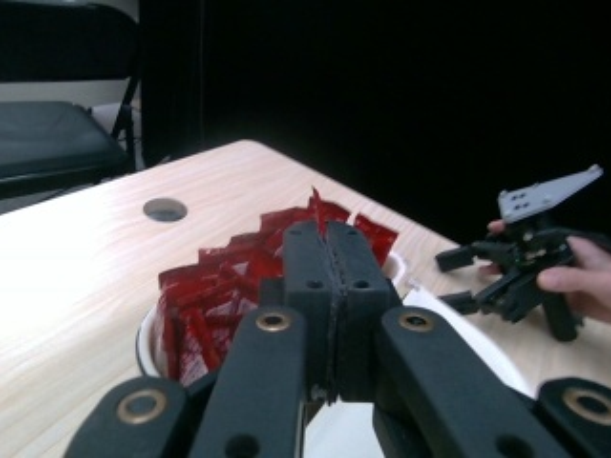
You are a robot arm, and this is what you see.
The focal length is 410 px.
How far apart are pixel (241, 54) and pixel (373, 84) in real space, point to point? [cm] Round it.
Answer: 50
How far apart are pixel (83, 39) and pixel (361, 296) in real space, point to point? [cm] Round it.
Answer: 93
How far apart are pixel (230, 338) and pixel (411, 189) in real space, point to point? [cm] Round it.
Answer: 120
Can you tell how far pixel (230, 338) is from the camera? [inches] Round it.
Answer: 6
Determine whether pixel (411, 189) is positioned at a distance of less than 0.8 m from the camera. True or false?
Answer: False
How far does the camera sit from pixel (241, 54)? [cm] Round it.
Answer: 143
